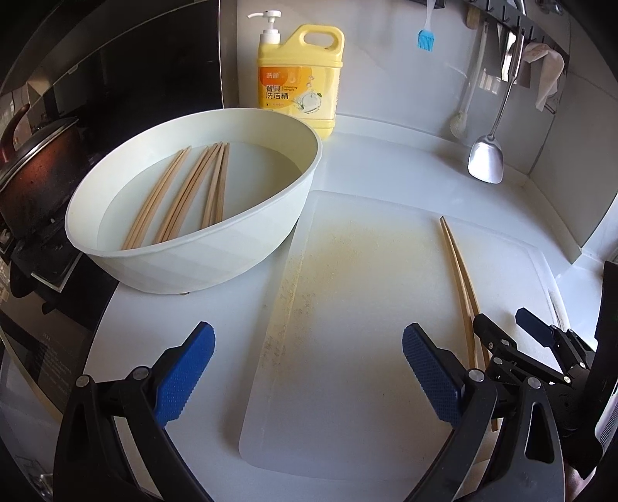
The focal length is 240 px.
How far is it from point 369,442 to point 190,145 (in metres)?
0.424

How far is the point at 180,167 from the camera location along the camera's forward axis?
0.920 ft

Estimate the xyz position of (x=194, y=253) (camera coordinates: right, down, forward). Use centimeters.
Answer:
(-7.1, -0.3, 13.6)

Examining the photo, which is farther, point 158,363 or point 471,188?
point 471,188

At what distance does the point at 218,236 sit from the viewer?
5.35 inches

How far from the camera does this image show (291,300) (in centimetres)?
18.1

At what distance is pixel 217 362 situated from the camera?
15.3 cm

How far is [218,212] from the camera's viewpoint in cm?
22.0

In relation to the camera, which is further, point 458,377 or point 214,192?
point 214,192

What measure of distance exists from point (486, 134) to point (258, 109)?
0.481m

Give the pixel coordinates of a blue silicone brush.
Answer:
(425,36)

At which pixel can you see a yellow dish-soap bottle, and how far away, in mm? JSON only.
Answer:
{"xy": [299, 77], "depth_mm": 298}

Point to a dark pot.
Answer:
[31,169]

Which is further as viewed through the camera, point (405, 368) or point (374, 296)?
point (374, 296)

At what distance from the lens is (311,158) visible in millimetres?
229

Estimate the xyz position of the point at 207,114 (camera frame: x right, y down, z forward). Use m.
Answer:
(-0.154, -0.219, 0.289)

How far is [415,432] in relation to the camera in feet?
0.386

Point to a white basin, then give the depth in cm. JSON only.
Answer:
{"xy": [216, 247], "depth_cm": 14.3}

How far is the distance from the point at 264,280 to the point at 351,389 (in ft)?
0.373

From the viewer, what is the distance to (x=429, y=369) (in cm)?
7.7

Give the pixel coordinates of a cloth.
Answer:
(548, 73)

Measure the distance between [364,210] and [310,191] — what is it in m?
0.067
